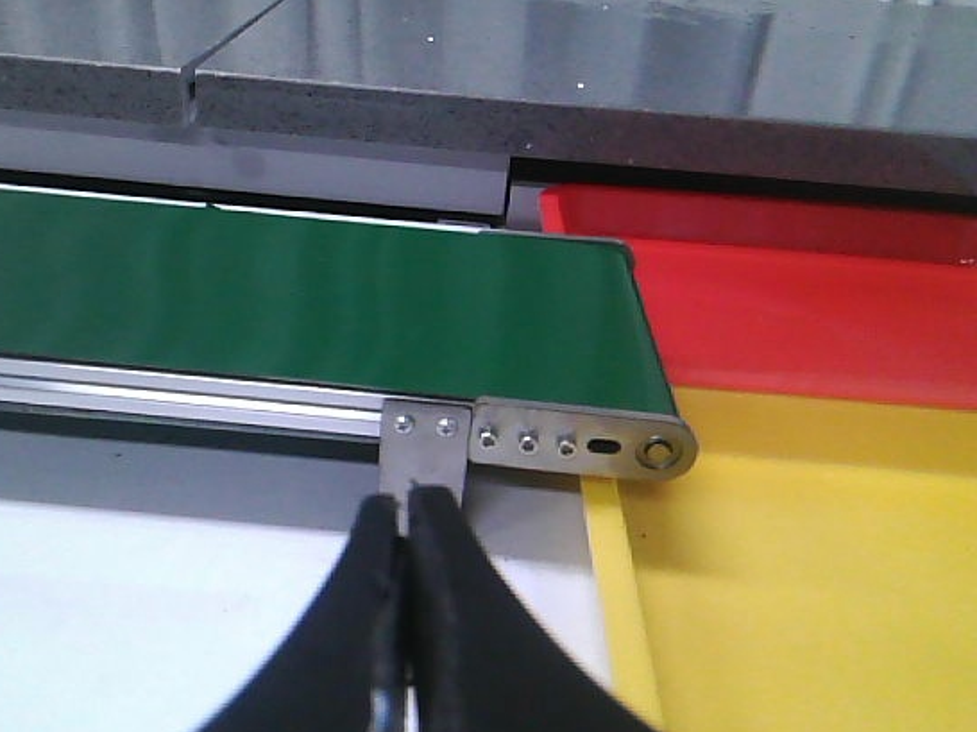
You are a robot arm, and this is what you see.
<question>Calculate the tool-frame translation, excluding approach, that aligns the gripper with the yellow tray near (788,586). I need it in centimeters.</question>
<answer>right: 14.4, down: 14.3</answer>
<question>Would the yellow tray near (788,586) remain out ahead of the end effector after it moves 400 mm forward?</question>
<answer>No</answer>
